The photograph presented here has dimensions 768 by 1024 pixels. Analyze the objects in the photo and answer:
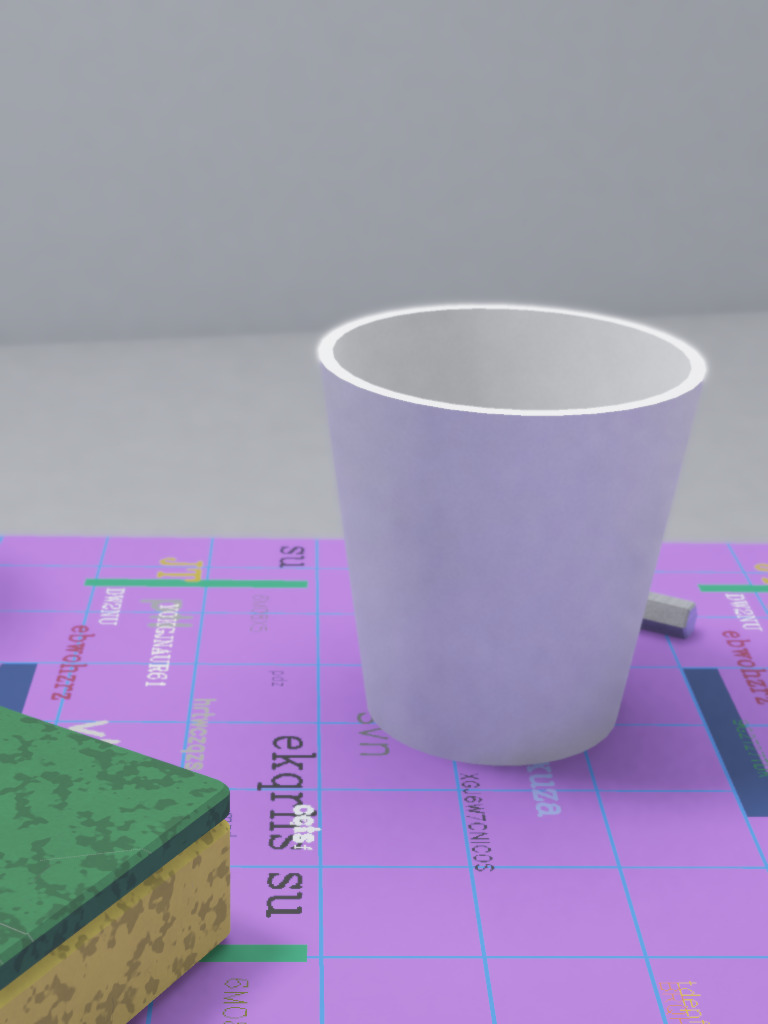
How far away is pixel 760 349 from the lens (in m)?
3.096

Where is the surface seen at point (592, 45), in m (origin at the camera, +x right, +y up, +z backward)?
(0.361, 0.808, -3.062)

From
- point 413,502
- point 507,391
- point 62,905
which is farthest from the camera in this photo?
point 507,391

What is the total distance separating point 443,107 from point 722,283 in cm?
64.7

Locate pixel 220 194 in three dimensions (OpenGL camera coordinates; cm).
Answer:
(-27.6, 53.6, -298.8)

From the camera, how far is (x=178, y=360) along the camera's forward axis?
2.936 m

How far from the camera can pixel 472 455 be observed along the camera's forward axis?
13.17 inches

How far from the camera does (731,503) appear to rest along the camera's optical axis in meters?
2.387

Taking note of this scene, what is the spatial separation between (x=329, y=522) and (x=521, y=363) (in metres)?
1.883

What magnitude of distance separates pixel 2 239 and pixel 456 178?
2.576 ft

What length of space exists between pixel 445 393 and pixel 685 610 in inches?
3.20

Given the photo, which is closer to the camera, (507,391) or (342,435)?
(342,435)

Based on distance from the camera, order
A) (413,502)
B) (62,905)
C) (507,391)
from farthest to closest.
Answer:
(507,391), (413,502), (62,905)

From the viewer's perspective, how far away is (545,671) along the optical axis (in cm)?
35.9

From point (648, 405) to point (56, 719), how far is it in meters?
0.145

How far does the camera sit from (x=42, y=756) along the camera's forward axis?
306mm

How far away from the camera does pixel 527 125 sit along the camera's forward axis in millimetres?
3084

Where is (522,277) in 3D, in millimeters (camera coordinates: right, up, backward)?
(249, 422, -3184)

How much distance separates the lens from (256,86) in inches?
115.67

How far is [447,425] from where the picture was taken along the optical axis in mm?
333

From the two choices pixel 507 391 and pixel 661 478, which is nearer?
pixel 661 478

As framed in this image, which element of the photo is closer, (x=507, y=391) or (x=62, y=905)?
(x=62, y=905)
